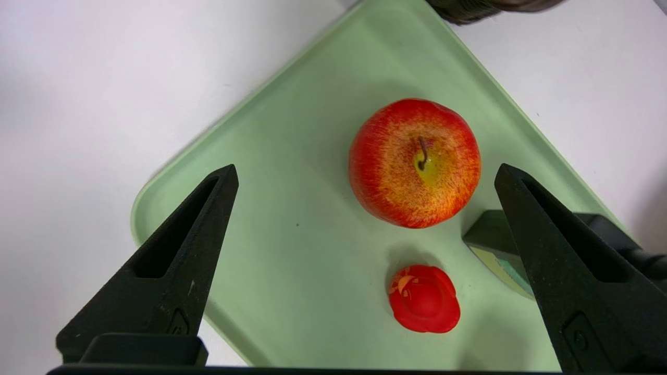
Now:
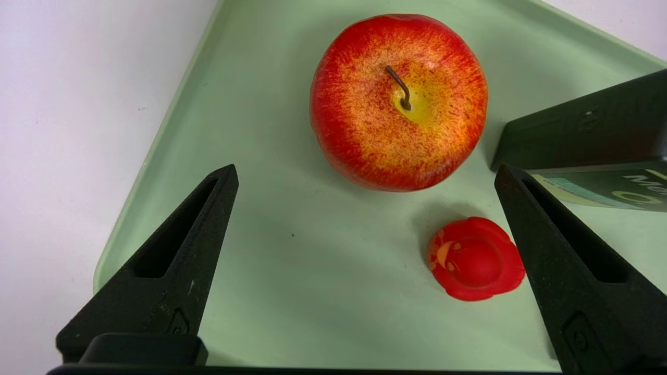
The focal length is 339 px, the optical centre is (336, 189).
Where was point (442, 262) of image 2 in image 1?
[400, 289]
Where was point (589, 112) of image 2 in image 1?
hidden
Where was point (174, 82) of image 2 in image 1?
[260, 76]
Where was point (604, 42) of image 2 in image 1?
[577, 182]
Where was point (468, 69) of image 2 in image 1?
[471, 160]
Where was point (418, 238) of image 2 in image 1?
[389, 267]
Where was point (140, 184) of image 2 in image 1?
[202, 138]
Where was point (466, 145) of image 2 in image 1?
[450, 209]
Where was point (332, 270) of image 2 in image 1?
[315, 263]
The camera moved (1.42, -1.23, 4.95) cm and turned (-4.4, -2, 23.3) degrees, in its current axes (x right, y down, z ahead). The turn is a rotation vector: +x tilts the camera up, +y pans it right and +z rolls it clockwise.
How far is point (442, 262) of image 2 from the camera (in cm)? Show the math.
Match in image 1: (400, 289)
Lens distortion: small
With the camera's turn undone = (400, 289) rotated by (4.4, 2, -23.3) degrees = (440, 227)
Shift in y = 227 - 262 = -35 px
Pixels from centre = 227 - 189 = 38 px
Depth = (focal length * move down - pixels from centre * move ahead) / shift = (339 * (-1.23) - 38 * 4.95) / (-35) = (-416.97 - 188.1) / (-35) = -605.07 / (-35) = 17.3 cm
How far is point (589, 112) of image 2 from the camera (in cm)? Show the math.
Match in image 1: hidden, so can't triangulate
Depth ≈ 13.4 cm
